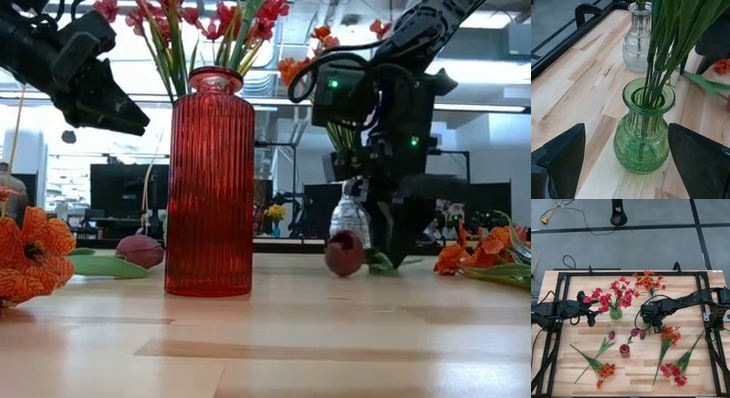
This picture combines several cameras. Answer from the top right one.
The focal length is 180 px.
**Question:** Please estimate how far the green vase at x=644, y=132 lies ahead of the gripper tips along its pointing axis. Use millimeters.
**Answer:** That'd be 75 millimeters.

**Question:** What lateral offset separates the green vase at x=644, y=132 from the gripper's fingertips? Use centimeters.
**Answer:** 2.7 centimeters to the right or so.

